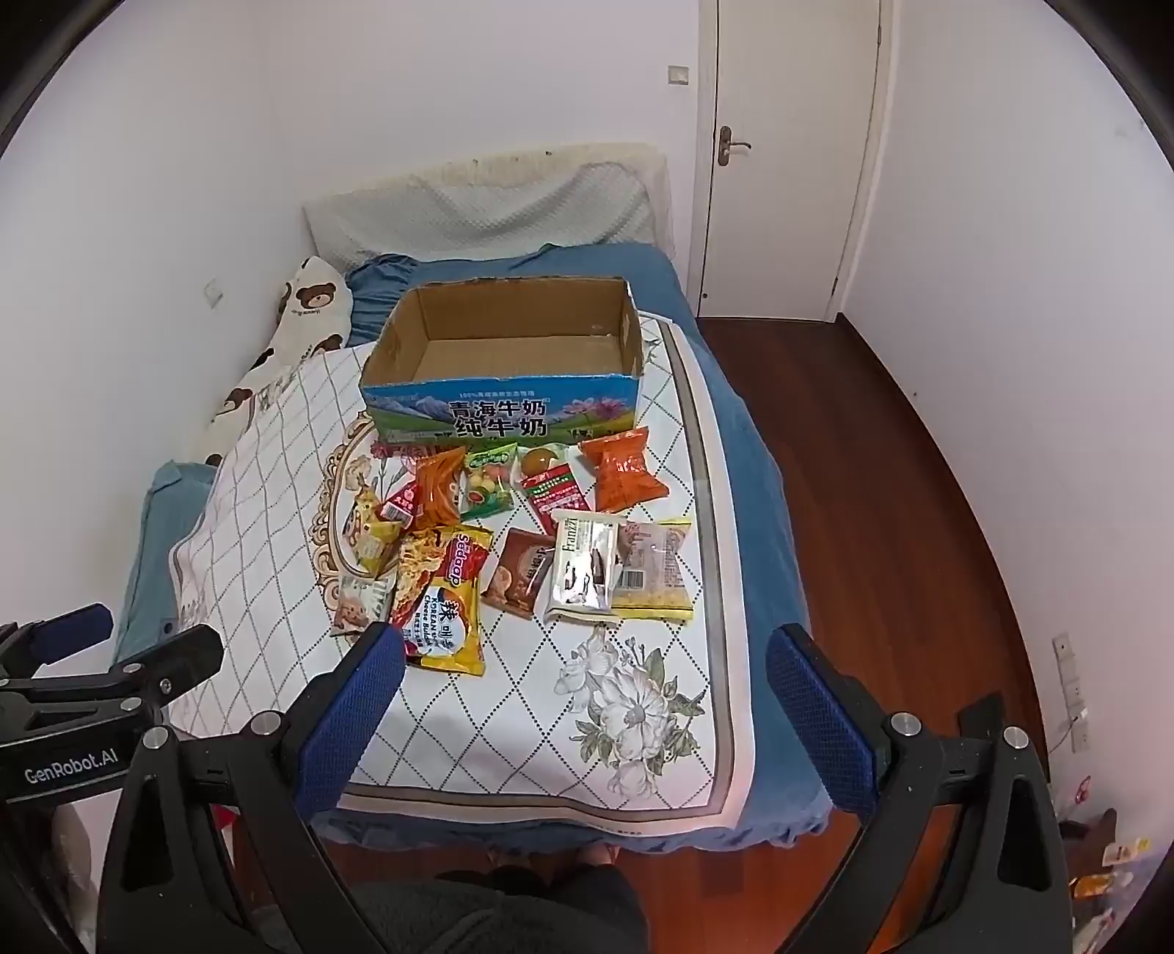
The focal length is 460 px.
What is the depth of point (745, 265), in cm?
187.1
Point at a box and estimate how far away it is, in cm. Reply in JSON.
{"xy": [483, 359], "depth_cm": 66.6}
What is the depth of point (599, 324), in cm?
68.2
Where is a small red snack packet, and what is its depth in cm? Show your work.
Location: (625, 481)
Endpoints: (614, 434), (634, 505)
Size in the image = √((634 − 614)² + (505 − 434)²) = 74 px
Real size ≈ 8.8 cm
Distance = focal length × real size / size in the image = 460 × 8.8 / 74 = 54.7 cm
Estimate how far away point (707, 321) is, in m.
2.079
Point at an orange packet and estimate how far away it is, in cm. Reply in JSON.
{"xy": [438, 475], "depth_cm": 53.6}
